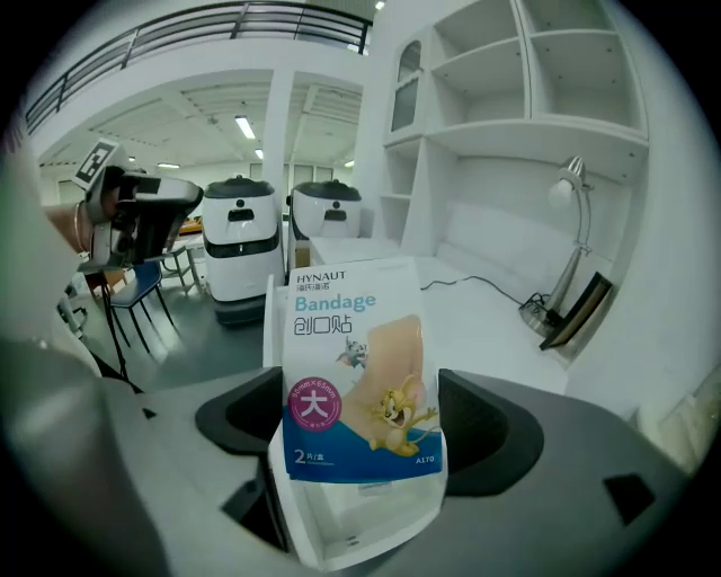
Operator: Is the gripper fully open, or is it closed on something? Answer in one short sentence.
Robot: The gripper is closed on something.
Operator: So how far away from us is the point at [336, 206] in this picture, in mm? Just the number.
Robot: 1128
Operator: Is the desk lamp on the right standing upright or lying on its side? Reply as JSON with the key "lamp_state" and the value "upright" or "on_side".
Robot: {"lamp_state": "upright"}
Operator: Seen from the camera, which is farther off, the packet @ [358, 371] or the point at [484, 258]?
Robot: point at [484, 258]
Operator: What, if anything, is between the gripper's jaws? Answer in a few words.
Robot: a Hynaut bandage packet
